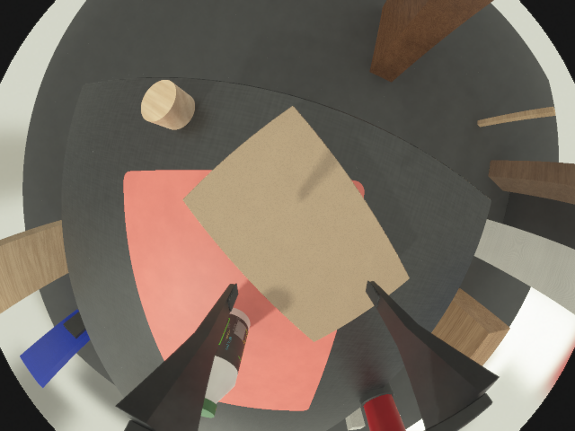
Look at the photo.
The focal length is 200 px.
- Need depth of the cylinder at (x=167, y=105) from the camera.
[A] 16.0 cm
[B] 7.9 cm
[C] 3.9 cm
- A
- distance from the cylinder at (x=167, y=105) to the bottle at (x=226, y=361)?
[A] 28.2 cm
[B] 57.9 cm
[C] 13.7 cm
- A
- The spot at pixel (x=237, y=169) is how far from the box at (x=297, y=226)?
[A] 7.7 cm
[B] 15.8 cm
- A
